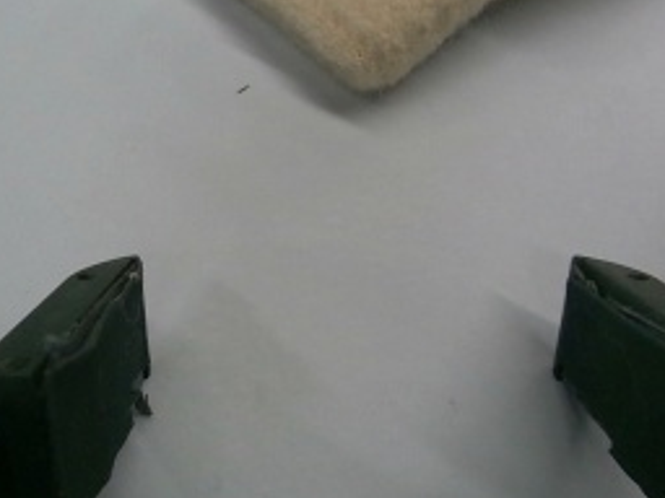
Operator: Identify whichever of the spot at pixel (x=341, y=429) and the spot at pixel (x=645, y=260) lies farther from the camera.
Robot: the spot at pixel (x=645, y=260)
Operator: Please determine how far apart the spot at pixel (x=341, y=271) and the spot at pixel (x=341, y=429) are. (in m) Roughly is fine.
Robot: 0.03 m
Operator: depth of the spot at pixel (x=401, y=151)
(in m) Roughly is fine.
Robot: 0.13 m
